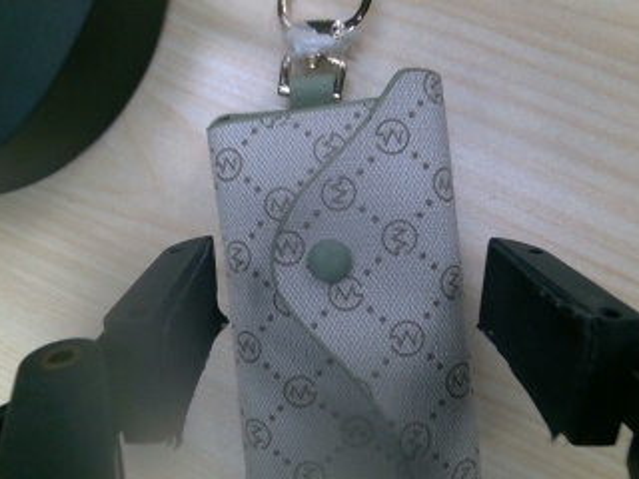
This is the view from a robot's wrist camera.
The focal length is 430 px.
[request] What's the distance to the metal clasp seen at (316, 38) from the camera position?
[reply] Roughly 11.8 cm.
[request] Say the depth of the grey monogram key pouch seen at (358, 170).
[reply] Roughly 10.2 cm.
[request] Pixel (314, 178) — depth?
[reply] Roughly 10.2 cm.
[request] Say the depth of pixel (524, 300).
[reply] Roughly 8.2 cm.
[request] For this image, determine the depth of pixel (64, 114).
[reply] Roughly 11.5 cm.
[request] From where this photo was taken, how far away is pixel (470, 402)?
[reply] Roughly 10.7 cm.
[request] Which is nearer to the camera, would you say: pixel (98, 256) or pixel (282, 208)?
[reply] Pixel (282, 208).
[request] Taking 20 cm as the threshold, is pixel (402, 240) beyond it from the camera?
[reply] No.
